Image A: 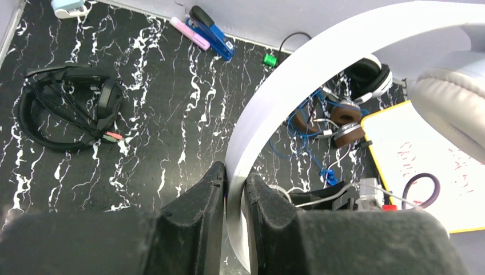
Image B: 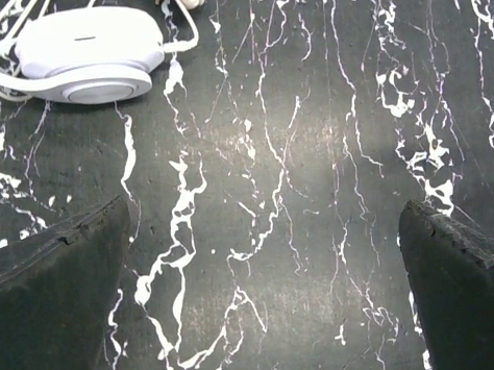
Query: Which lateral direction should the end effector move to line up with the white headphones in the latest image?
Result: left
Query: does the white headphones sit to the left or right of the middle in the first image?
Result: right
